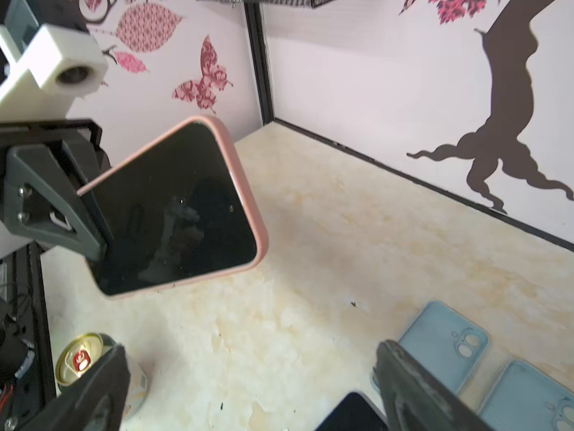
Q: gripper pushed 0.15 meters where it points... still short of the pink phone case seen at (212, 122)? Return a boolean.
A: false
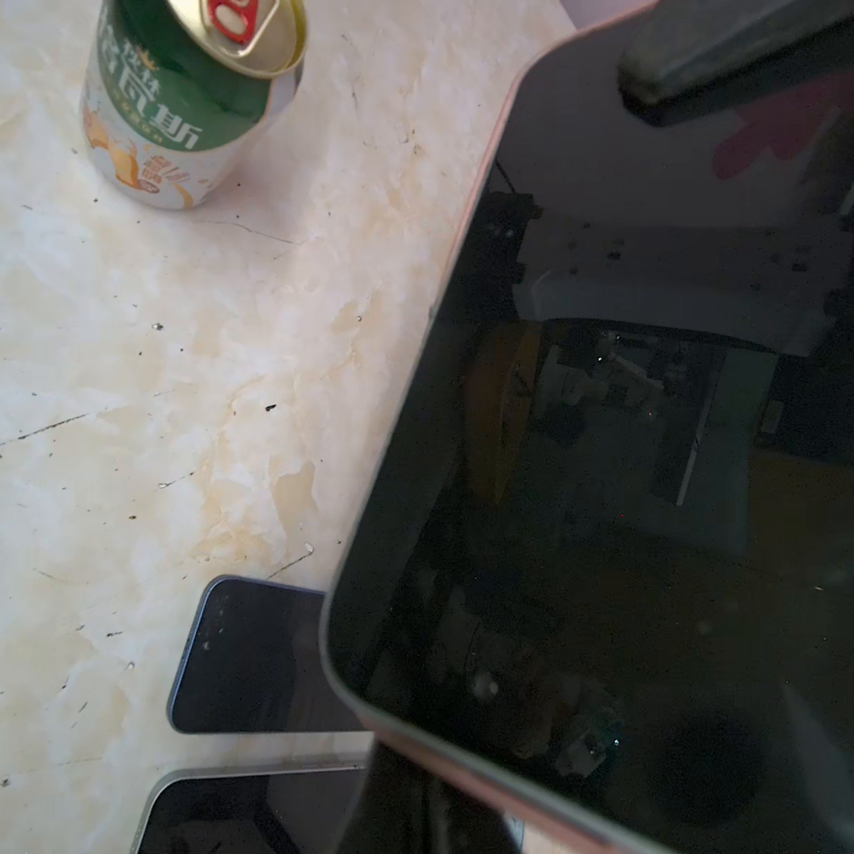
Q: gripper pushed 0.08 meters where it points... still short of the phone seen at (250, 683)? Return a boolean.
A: true
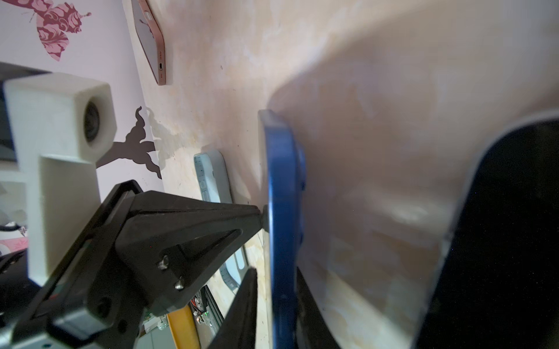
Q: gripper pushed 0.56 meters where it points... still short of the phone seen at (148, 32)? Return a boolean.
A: false
